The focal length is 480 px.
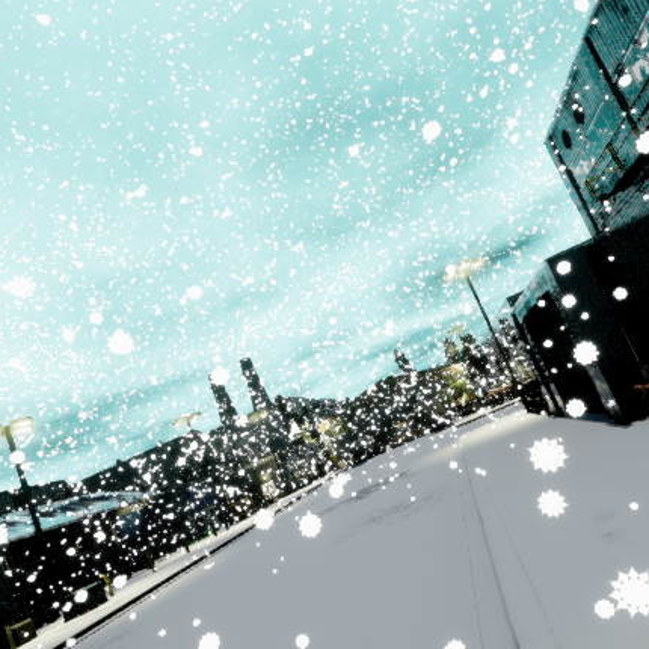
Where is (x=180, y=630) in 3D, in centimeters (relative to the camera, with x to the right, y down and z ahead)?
(-364, 787, 1206)

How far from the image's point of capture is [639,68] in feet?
63.5

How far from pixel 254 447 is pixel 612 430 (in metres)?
63.1

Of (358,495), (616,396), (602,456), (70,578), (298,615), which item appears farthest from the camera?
(70,578)

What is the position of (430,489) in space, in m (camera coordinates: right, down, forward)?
(3.93, 6.10, 16.79)

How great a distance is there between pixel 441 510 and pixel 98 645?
38.0 ft

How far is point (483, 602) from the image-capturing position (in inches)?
223

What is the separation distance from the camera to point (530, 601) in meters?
4.69

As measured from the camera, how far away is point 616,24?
19.6 metres

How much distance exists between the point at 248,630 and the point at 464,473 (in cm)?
991

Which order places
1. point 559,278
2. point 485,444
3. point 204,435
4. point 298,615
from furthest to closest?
point 485,444 → point 559,278 → point 298,615 → point 204,435

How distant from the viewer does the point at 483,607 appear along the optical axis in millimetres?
5531

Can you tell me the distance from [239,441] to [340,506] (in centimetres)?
4522

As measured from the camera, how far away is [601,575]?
15.1ft

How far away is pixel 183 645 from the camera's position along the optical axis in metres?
10.5

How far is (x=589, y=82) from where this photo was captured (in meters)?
23.1

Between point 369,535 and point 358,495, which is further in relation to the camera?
point 358,495

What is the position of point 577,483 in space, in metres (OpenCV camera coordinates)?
(4.78, 3.02, 8.39)

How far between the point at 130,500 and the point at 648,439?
45493 millimetres

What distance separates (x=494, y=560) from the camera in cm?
633

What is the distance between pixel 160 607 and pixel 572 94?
1177 inches

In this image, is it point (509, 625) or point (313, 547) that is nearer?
point (509, 625)

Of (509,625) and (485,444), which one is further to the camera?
(485,444)
